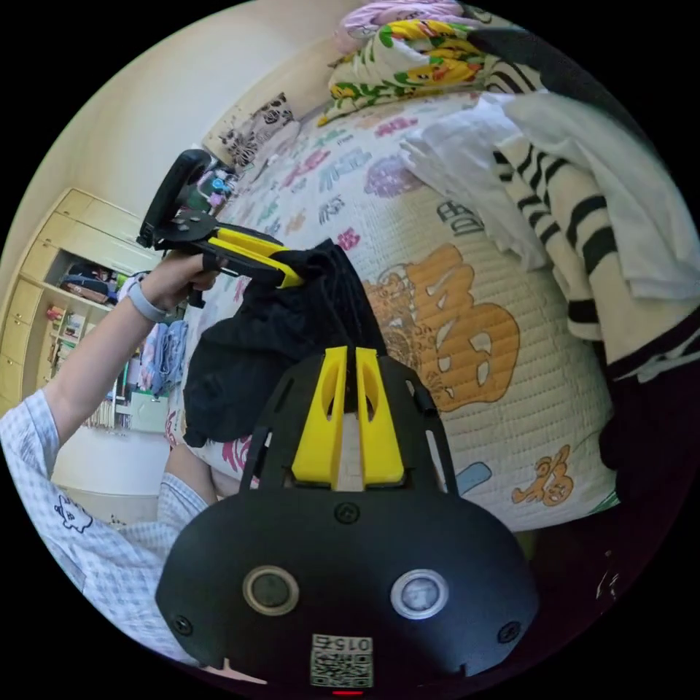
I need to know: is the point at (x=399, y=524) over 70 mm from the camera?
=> No
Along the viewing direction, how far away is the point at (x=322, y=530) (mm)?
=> 40 mm
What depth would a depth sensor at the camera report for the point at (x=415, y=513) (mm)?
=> 43 mm
